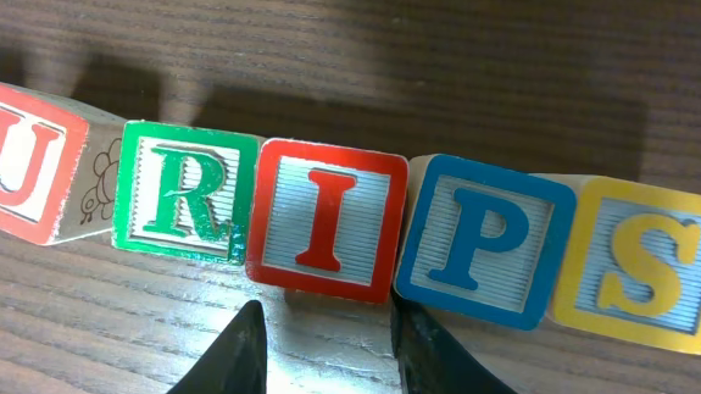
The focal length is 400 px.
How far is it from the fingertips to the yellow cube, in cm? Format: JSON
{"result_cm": 6.5}
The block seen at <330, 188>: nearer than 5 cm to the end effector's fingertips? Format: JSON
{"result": true}
